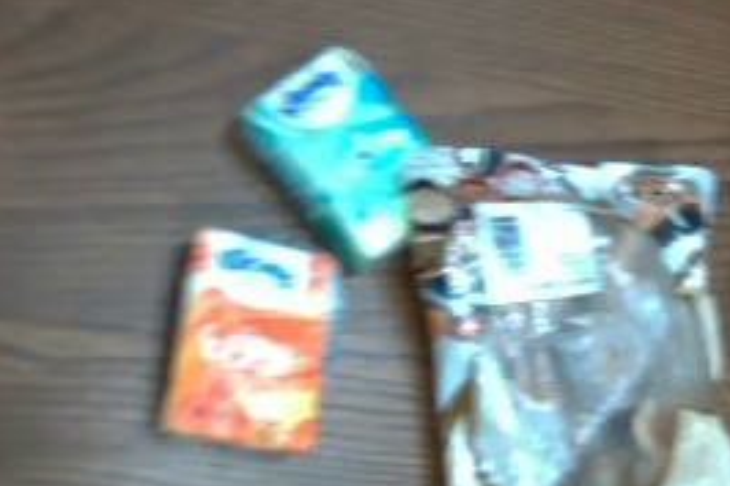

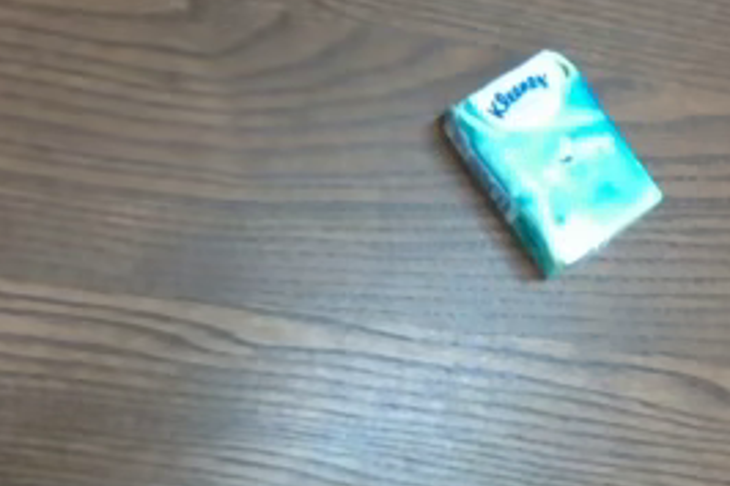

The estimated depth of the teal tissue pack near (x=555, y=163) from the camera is 13.3 inches.
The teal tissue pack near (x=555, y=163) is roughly 2.2 inches across.
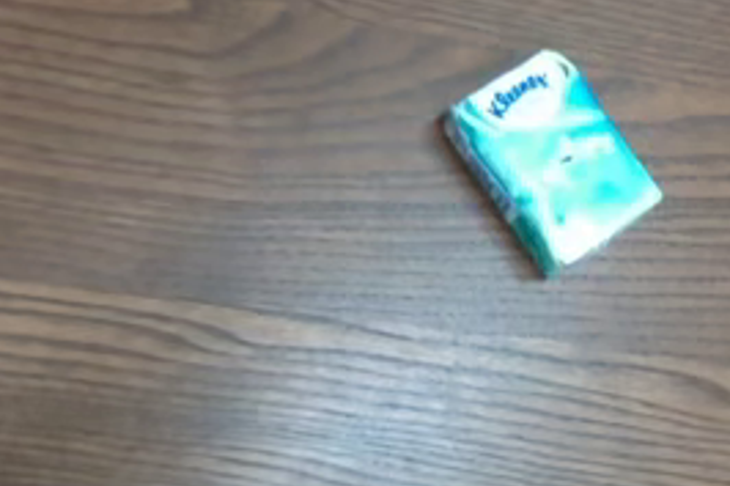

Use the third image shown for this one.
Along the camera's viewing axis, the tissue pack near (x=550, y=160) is 13.3 inches out.
